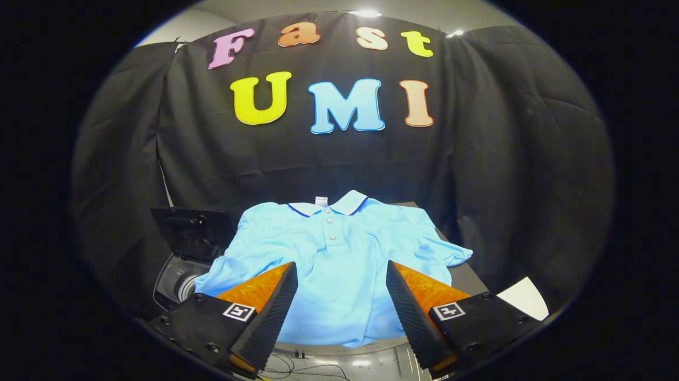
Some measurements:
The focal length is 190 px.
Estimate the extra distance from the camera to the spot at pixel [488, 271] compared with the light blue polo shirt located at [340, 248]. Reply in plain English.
Measured from the camera, the spot at pixel [488, 271] sits behind the light blue polo shirt located at [340, 248] by 409 millimetres.
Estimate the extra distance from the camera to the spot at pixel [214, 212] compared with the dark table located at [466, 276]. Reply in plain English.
Measured from the camera, the spot at pixel [214, 212] sits behind the dark table located at [466, 276] by 206 millimetres.
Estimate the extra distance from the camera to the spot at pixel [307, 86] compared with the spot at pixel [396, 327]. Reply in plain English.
Measured from the camera, the spot at pixel [307, 86] sits behind the spot at pixel [396, 327] by 638 millimetres.
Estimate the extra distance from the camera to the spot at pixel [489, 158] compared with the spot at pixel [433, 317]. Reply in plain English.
Measured from the camera, the spot at pixel [489, 158] sits behind the spot at pixel [433, 317] by 619 millimetres.
